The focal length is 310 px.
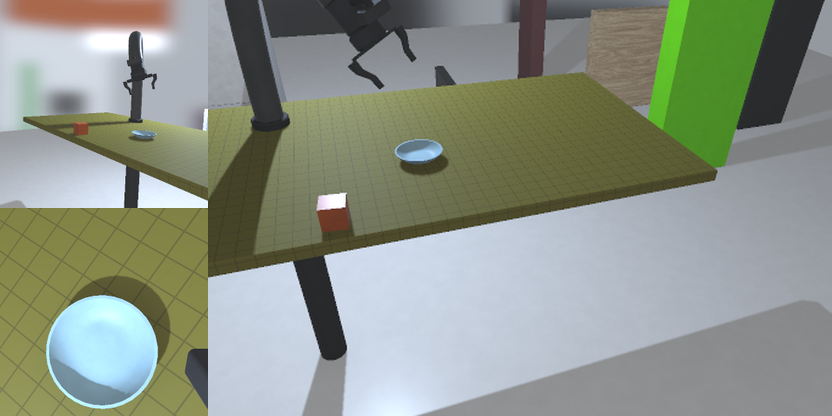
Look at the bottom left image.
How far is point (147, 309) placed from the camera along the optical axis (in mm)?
323

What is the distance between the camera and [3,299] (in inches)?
13.94

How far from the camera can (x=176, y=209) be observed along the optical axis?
33.6 centimetres

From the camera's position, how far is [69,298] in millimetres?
340

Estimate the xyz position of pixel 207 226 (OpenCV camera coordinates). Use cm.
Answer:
(10.1, -8.4, 32.8)

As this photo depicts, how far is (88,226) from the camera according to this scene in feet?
1.151

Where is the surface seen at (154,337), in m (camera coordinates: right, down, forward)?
(0.045, 0.023, 0.296)

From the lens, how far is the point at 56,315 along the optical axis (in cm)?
33.9

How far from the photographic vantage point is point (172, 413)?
302 millimetres

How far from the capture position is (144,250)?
0.335m

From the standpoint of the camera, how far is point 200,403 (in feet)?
0.984
